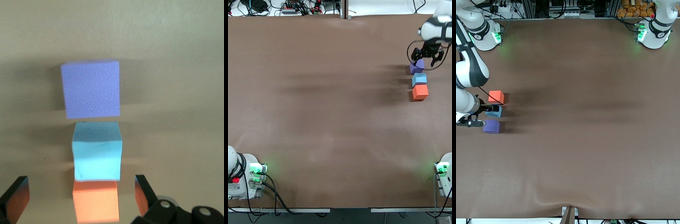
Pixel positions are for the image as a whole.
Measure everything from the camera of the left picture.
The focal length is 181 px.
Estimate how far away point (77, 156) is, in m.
0.219
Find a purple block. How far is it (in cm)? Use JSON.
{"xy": [91, 89], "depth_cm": 18.7}
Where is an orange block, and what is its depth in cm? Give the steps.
Pixel: (95, 202)
Endpoints: (73, 202), (118, 200)
Span in pixels = √((118 − 73)² + (202 − 200)²) = 45 px
Real span ≈ 6.2 cm
Distance = focal length × real span / span in pixels = 181 × 6.2 / 45 = 24.9 cm
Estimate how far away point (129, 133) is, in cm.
27.5
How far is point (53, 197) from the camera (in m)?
0.323
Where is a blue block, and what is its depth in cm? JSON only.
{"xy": [97, 156], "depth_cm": 21.9}
